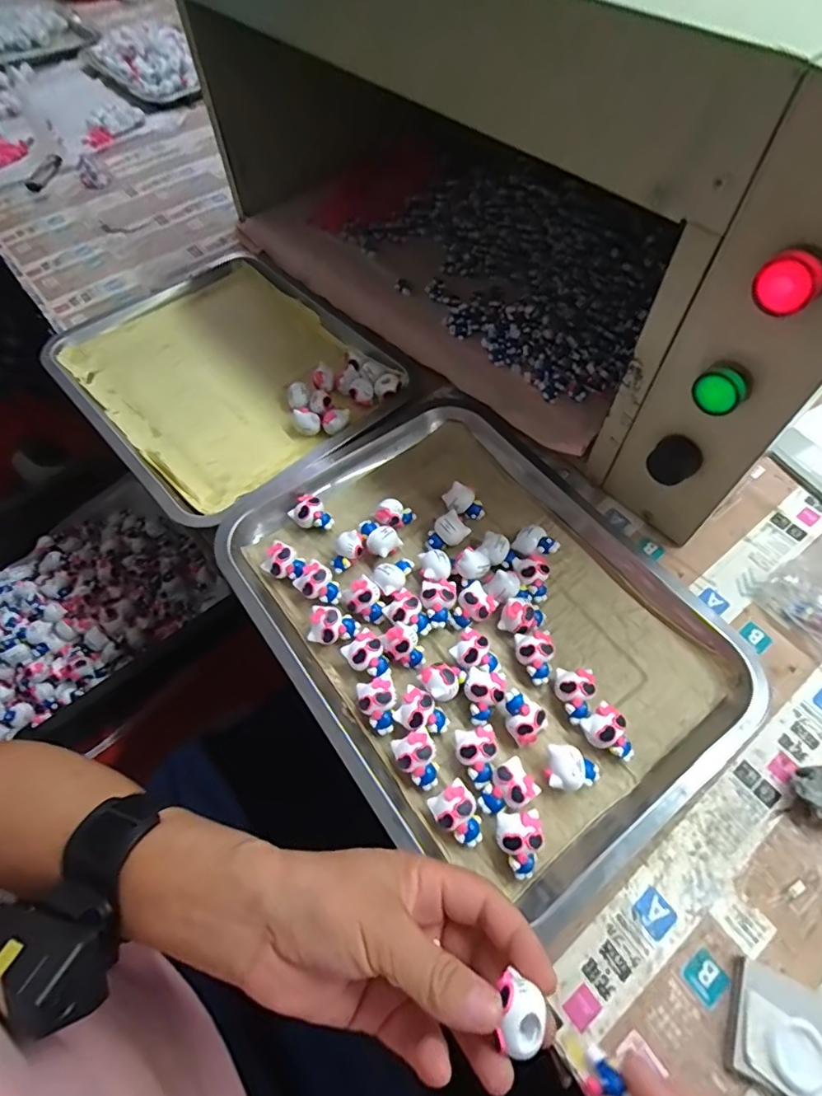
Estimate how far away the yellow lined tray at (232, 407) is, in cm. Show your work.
Edges: (159, 505), (397, 353)
Physical span ≈ 29.4 cm
Span in pixels = √((397 − 159)² + (505 − 353)²) = 282 px
Focal length ≈ 520 px
Depth = focal length × physical span ÷ span in pixels = 520 × 29.4 ÷ 282 = 54.2 cm
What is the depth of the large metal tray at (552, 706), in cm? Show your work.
Edges: (243, 511), (634, 861)
Physical span ≈ 38.4 cm
Span in pixels = √((634 − 243)² + (861 − 511)²) = 525 px
Depth = focal length × physical span ÷ span in pixels = 520 × 38.4 ÷ 525 = 38.0 cm
